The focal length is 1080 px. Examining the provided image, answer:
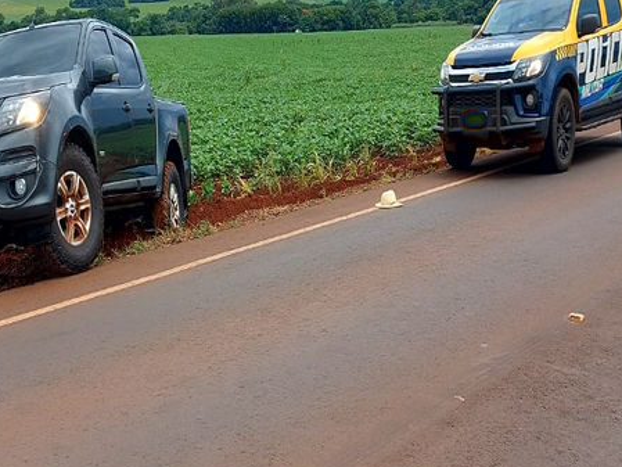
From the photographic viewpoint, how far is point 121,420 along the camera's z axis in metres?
5.42

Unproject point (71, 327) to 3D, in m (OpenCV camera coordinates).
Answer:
(-1.63, 0.64, 7.31)

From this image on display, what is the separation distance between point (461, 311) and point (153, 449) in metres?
2.91

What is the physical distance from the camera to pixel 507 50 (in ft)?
45.7

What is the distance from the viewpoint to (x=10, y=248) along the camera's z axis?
9759 mm

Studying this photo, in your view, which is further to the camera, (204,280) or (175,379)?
(204,280)

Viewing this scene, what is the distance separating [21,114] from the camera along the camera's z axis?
851 cm

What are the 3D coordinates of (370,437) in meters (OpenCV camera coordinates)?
(0.28, 0.95, 5.05)

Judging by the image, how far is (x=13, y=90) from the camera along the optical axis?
8.70 m

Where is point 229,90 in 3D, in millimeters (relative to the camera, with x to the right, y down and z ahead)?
(-2812, -4898, 37221)

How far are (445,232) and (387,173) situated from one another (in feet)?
16.4

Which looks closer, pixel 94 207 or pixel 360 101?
pixel 94 207

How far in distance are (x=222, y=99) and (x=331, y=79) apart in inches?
525

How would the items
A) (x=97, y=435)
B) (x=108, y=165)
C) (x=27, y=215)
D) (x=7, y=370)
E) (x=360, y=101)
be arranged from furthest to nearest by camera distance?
(x=360, y=101) > (x=108, y=165) > (x=27, y=215) > (x=7, y=370) > (x=97, y=435)

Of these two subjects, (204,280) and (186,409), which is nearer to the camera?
(186,409)

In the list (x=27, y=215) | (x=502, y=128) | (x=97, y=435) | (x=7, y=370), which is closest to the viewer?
(x=97, y=435)

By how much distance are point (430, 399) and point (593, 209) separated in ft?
19.7

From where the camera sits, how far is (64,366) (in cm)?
639

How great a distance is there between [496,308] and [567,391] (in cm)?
169

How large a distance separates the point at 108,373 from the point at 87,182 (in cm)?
328

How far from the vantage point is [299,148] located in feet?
53.2

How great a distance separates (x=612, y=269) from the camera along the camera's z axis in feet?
27.4

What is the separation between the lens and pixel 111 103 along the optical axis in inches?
392
